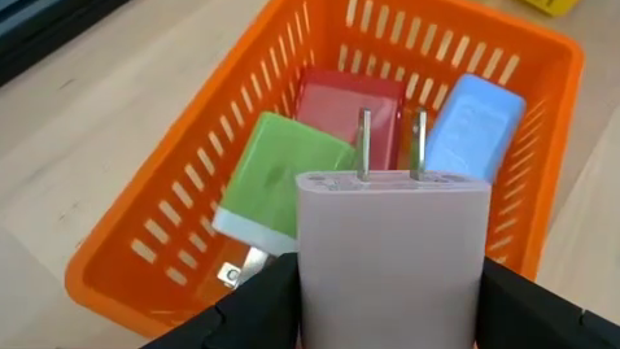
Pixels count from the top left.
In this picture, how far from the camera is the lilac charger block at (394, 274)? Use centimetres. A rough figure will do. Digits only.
8
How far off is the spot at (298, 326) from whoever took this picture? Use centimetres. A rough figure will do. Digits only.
10
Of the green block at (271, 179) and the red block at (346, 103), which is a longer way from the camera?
red block
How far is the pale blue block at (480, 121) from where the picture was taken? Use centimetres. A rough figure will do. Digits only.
15
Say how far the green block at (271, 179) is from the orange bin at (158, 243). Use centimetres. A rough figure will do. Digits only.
4
